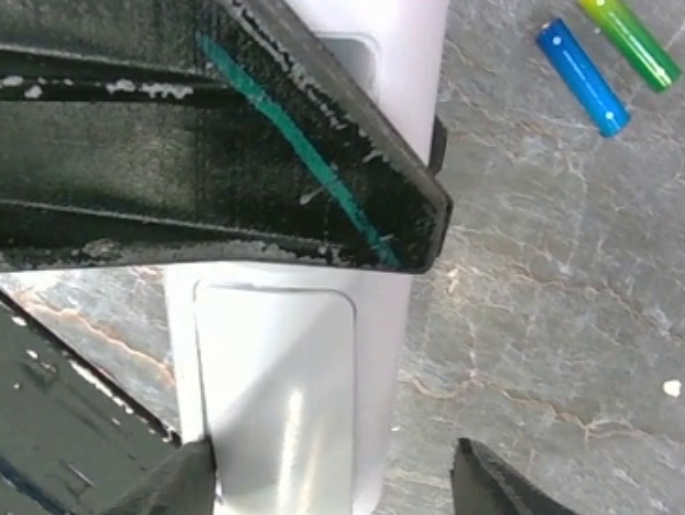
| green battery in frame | yes |
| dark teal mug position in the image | no dark teal mug in this image |
